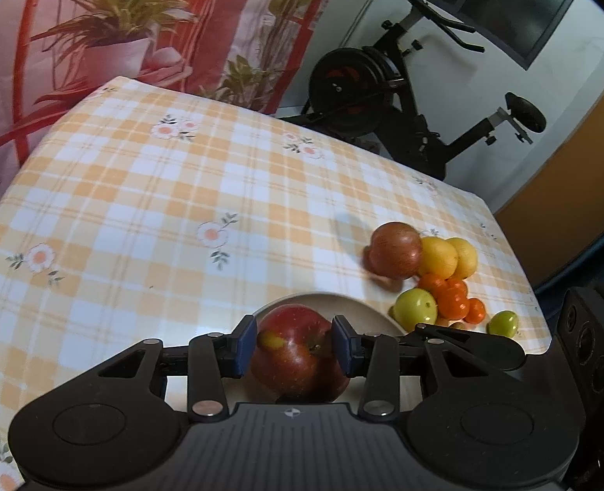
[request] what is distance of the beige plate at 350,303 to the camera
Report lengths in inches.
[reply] About 9.9 inches.
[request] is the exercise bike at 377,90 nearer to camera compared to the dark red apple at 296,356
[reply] No.
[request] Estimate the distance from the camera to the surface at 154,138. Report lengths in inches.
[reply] About 12.3 inches.
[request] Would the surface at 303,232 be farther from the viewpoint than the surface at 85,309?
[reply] Yes.
